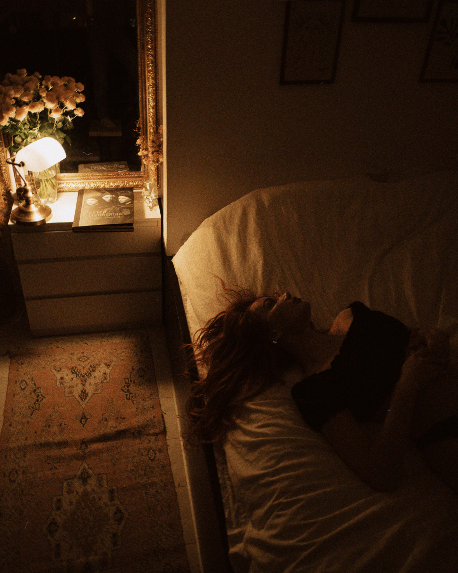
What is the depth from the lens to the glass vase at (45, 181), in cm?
240.6
